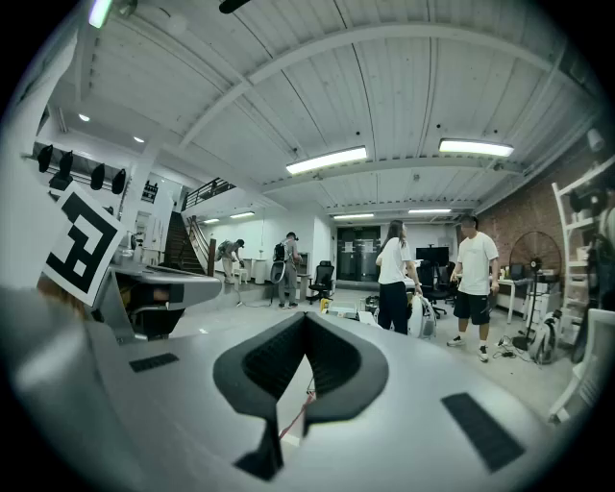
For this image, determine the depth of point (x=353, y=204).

4.14 meters

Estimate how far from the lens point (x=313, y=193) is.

3.65 meters

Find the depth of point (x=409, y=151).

1.79 meters

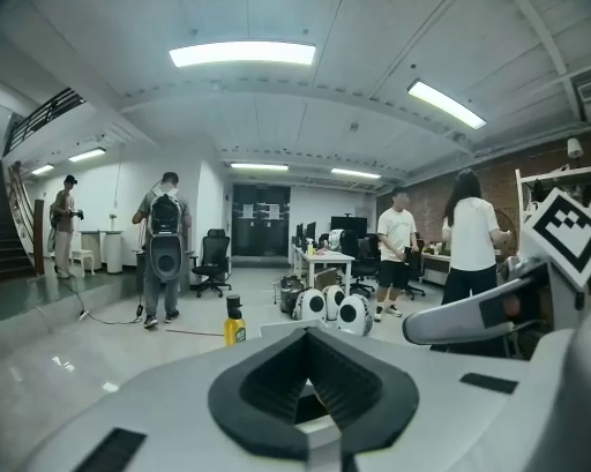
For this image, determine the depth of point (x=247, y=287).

3.04 meters

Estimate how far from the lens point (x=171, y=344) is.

1.24 meters

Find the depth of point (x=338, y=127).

2.52 meters

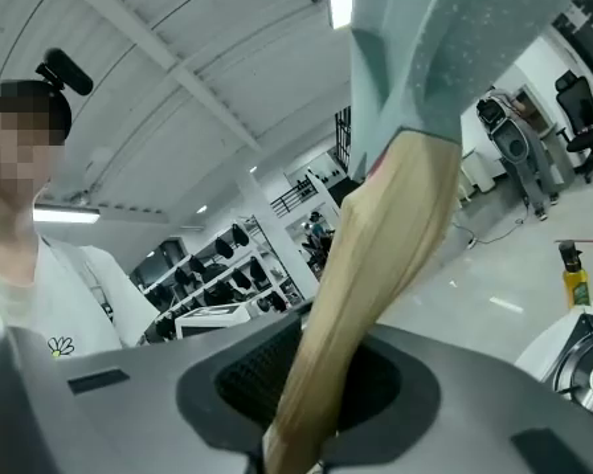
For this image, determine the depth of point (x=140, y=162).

1.82 meters

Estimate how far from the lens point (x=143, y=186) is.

2.17 meters

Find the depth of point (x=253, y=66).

1.48 meters

